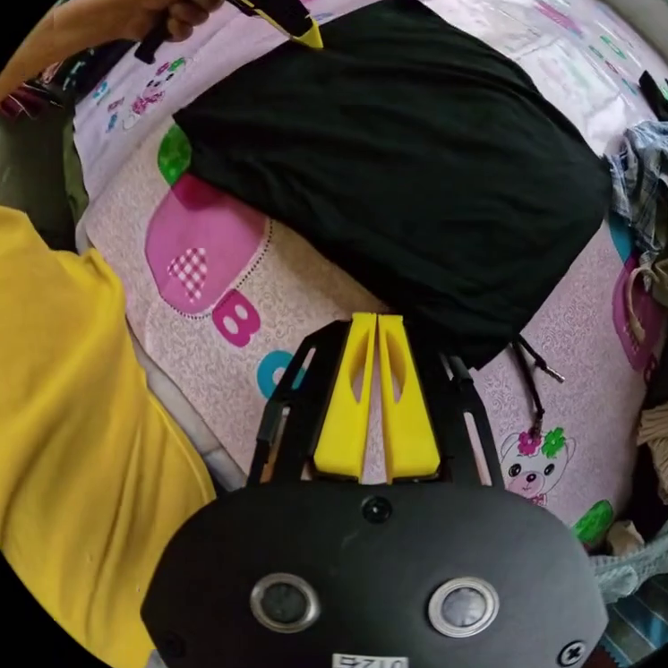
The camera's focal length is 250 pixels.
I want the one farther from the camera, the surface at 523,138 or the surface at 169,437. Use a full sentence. For the surface at 523,138 versus the surface at 169,437, the deeper object is the surface at 169,437.
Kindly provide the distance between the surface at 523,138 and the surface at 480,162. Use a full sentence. Going straight from the surface at 523,138 to the surface at 480,162 covers 55 mm.
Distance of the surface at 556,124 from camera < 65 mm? No.
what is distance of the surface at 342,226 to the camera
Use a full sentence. The surface at 342,226 appears at a camera distance of 157 mm.
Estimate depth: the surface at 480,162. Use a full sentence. The camera sees the surface at 480,162 at a depth of 134 mm.
